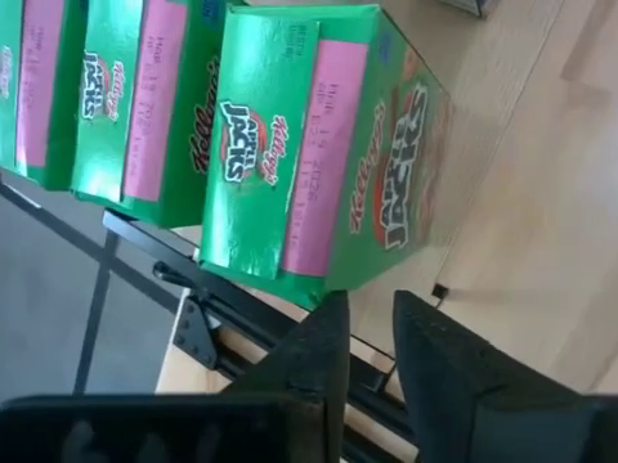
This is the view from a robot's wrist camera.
Point [93, 264] or point [264, 264]: which one is nearer the camera?
Point [264, 264]
Point [169, 91] or point [187, 382]: which one is nearer the camera?
Point [169, 91]
Point [412, 179] or point [165, 311]: which one is nearer the camera?
Point [412, 179]
Find the distance between point [124, 290] and the camera.
Around 176.3 centimeters
